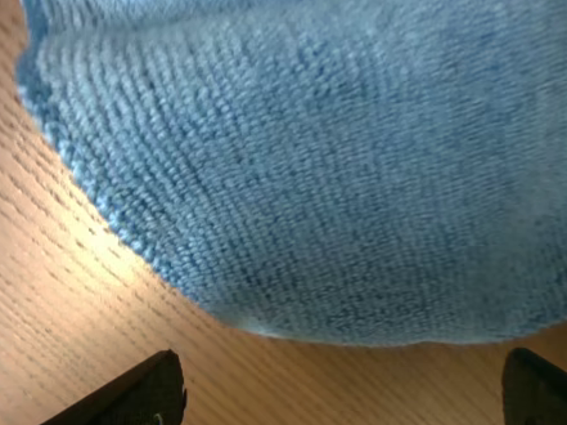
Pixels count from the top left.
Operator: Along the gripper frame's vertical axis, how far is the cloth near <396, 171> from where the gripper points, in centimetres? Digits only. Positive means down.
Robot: -4.1
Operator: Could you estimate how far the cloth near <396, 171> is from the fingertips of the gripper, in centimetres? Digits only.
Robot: 5.2
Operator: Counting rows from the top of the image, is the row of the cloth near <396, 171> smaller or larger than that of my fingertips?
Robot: smaller
